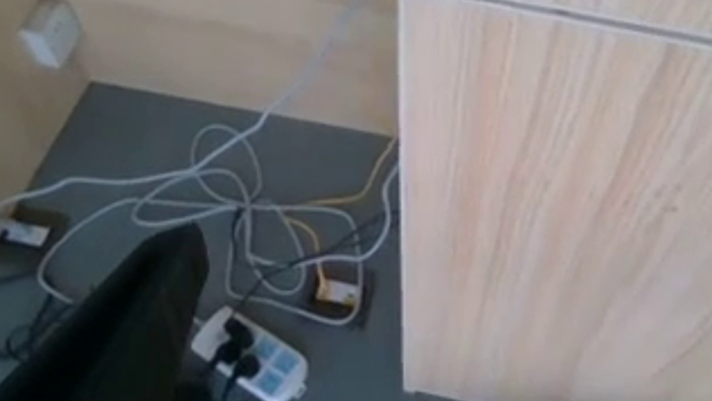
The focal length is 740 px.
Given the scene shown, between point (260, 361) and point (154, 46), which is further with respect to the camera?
point (154, 46)

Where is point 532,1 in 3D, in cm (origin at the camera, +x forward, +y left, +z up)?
(42.7, -10.1, 11.2)

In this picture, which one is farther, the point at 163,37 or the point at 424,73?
the point at 163,37

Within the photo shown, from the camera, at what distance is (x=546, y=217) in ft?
1.947

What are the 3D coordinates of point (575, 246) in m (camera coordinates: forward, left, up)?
(0.617, -0.186, -0.038)

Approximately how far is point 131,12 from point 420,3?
0.864m

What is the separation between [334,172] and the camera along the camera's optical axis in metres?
1.253

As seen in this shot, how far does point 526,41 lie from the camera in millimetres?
452

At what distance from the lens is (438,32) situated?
18.40 inches

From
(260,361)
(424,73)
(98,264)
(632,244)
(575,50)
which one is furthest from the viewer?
(98,264)

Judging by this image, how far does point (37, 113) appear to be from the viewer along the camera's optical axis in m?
1.267

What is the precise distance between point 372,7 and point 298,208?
335 millimetres

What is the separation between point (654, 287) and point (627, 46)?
28.1cm

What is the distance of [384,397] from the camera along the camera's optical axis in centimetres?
106.0

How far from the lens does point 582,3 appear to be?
41.9 centimetres

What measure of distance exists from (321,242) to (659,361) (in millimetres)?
582

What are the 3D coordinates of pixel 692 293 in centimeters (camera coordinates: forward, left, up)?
(62.9, -29.7, -8.1)

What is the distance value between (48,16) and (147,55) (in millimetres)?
147

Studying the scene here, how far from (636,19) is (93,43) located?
1063mm

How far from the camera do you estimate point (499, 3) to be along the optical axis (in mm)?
436

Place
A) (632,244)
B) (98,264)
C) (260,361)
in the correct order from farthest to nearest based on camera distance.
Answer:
(98,264) > (260,361) > (632,244)

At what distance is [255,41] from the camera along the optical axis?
1.192m

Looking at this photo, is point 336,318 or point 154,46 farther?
point 154,46
